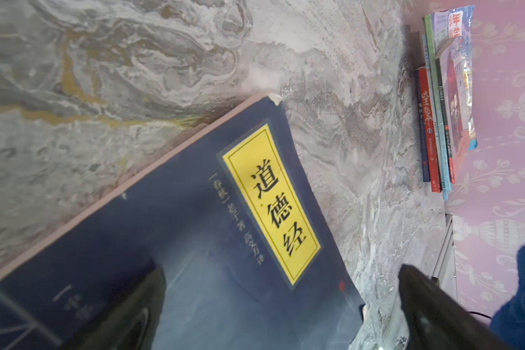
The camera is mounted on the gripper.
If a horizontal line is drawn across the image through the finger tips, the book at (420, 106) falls above it.
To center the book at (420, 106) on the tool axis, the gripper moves 24 centimeters to the right and 5 centimeters down.
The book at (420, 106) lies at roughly 41 centimeters from the camera.
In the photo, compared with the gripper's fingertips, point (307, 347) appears lower.
